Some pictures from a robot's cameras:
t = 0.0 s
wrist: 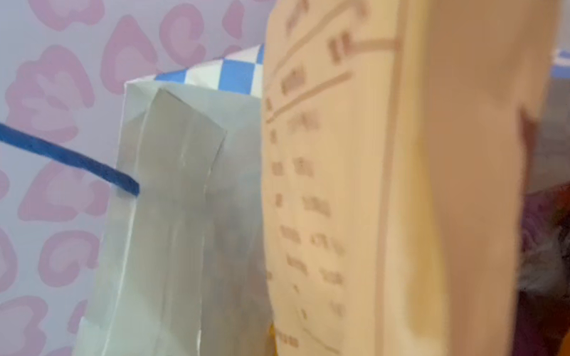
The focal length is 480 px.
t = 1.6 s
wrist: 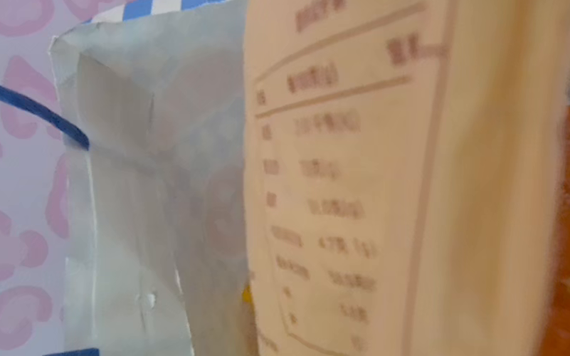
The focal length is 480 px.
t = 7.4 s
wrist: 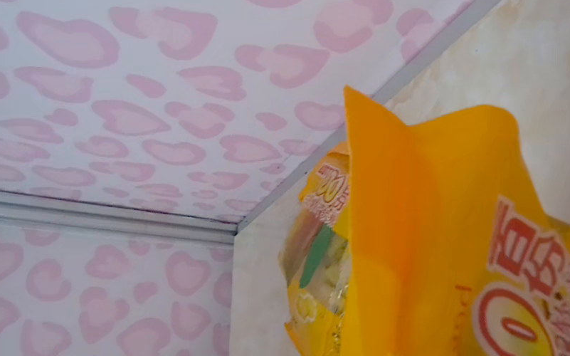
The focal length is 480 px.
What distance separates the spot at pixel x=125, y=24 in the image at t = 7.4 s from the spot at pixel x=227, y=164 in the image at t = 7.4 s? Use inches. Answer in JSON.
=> {"value_in": 9.9}
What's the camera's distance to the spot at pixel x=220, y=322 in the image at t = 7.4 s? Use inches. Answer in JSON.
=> {"value_in": 33.2}
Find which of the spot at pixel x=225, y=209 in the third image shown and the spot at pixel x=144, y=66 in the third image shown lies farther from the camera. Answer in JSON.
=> {"value": "spot at pixel x=225, y=209 in the third image shown"}
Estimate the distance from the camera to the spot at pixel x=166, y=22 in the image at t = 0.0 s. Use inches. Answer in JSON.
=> {"value_in": 21.4}
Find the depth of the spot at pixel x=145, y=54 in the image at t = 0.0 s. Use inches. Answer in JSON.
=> {"value_in": 21.1}
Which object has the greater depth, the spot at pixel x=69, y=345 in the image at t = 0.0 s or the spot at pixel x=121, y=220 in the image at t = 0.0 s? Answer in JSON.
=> {"value": "spot at pixel x=69, y=345 in the image at t = 0.0 s"}
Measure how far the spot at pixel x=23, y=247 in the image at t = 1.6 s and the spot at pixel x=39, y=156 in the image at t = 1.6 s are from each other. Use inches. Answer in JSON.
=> {"value_in": 3.4}
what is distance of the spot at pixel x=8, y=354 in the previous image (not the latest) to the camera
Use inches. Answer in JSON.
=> {"value_in": 20.1}
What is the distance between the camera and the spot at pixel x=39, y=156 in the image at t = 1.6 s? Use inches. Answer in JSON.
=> {"value_in": 21.1}
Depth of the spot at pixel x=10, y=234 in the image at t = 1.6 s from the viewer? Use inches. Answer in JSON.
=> {"value_in": 20.3}
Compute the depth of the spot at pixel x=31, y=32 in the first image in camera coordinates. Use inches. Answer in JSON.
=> {"value_in": 18.4}
